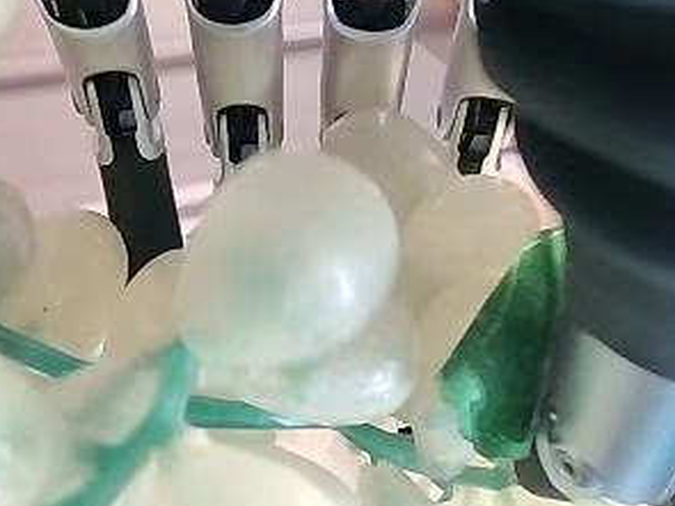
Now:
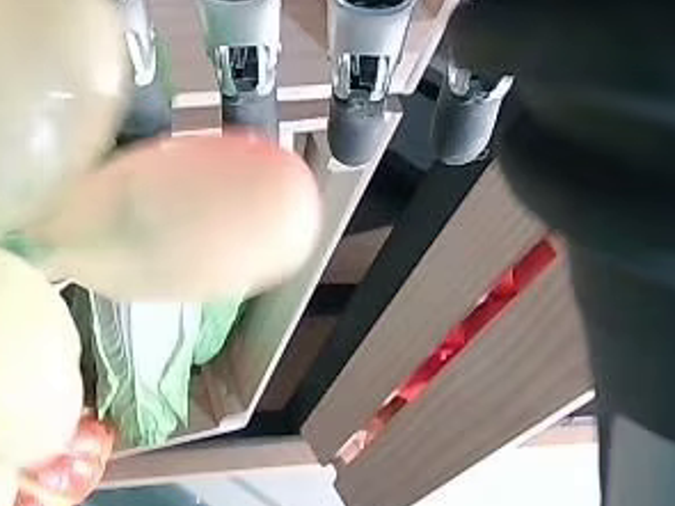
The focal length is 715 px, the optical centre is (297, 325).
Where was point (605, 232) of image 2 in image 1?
on the gripper
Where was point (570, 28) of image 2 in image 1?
on the gripper
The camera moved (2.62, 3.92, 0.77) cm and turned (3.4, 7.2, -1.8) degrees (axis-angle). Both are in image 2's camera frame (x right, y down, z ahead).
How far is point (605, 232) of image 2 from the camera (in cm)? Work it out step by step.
Match in image 1: it moves with the camera, so can't triangulate
Estimated depth ≈ 5.4 cm
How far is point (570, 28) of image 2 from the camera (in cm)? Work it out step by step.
Match in image 1: it moves with the camera, so can't triangulate
Estimated depth ≈ 4.7 cm
